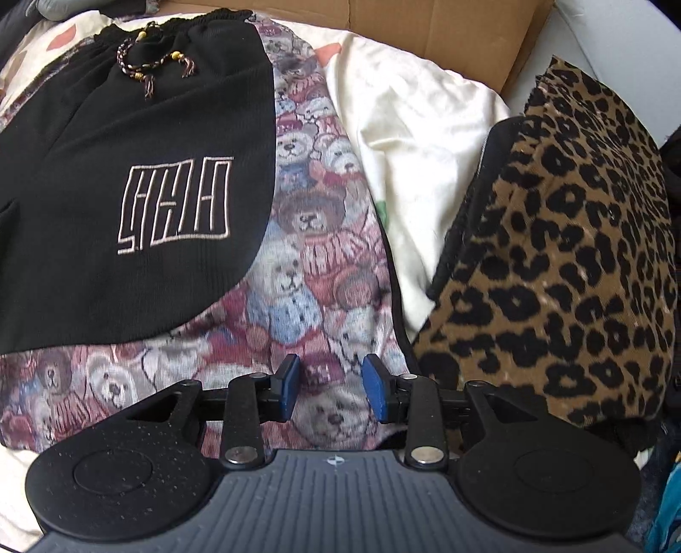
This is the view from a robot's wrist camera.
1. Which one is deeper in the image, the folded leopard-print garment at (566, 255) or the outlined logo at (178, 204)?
the outlined logo
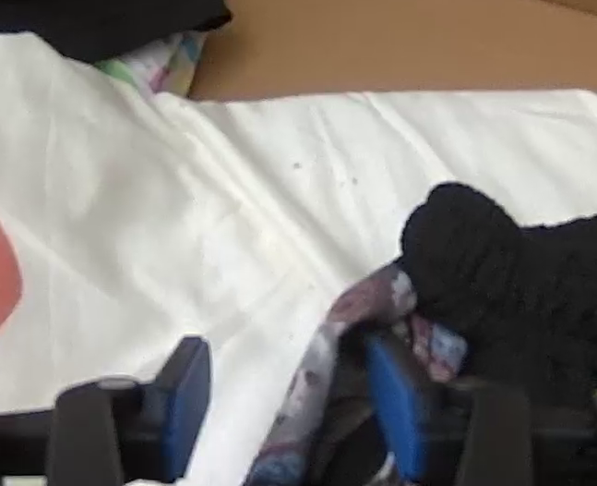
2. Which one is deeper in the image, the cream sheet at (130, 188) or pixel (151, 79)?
pixel (151, 79)
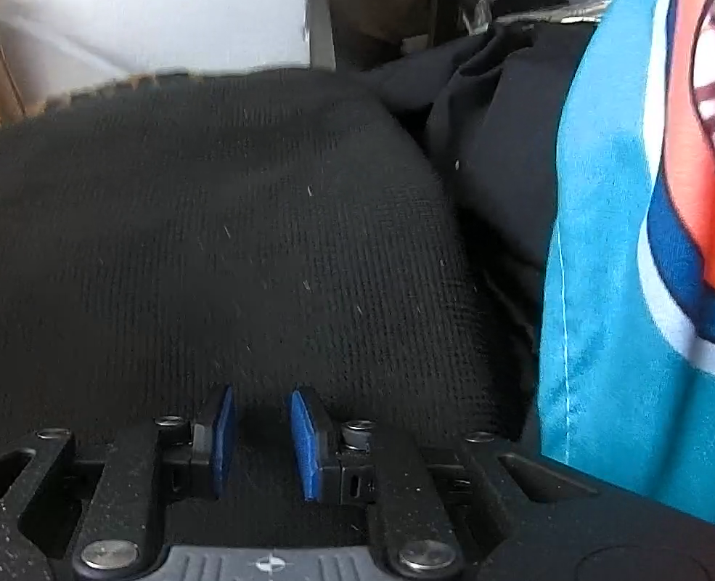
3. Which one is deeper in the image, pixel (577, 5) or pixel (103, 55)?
pixel (577, 5)
